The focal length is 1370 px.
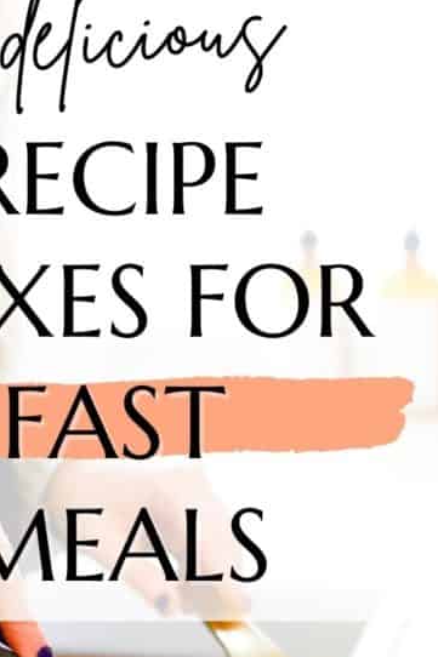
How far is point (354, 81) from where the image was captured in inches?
30.8

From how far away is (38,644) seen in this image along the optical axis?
1.84 ft

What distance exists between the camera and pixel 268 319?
0.67 meters

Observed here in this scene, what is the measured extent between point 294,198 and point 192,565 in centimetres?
20

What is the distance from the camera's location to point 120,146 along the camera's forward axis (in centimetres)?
66

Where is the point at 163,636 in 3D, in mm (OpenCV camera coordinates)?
(-41, 227, 997)

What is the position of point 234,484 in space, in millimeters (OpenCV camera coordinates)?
(8, 80, 700)

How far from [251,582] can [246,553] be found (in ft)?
0.05

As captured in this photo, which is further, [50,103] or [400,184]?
[400,184]

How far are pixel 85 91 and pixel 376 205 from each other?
22 centimetres

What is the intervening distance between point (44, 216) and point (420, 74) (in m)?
0.31

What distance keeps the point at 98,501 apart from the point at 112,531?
0.02 metres

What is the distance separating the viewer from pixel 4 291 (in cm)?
67

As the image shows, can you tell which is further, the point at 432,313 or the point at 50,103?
the point at 432,313

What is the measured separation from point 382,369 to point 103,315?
5.6 inches

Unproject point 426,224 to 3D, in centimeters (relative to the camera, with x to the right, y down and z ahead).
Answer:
(13, -6, 88)

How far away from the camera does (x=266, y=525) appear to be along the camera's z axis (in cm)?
70

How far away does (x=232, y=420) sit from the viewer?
670 millimetres

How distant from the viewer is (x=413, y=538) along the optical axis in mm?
1241

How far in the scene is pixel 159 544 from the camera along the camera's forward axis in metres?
0.68
